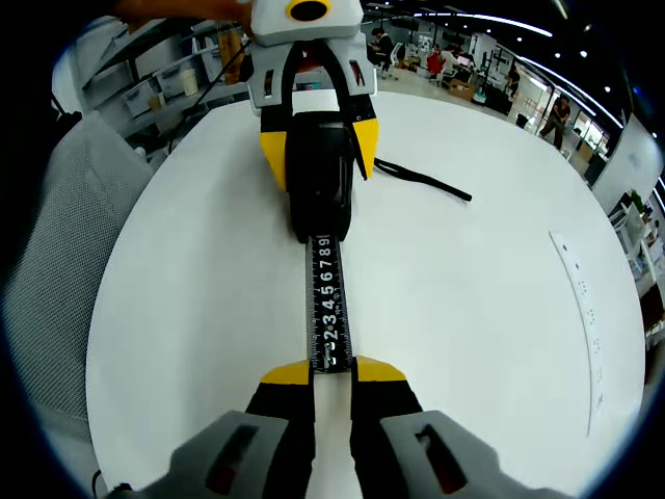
Given the spot at pixel <310, 73> and the narrow numbered metal blade @ <327, 301>, the farther one from the lens is the spot at pixel <310, 73>.
Seen from the camera, the spot at pixel <436, 151> lies further off than the spot at pixel <328, 323> by about 13 centimetres.
As for the spot at pixel <516, 191> and the spot at pixel <498, 289>, the farther away is the spot at pixel <516, 191>.
Relative to the camera, the spot at pixel <295, 326> sits at a depth of 14 centimetres.
The distance from the camera to the spot at pixel <273, 278> comes out to 15 centimetres.
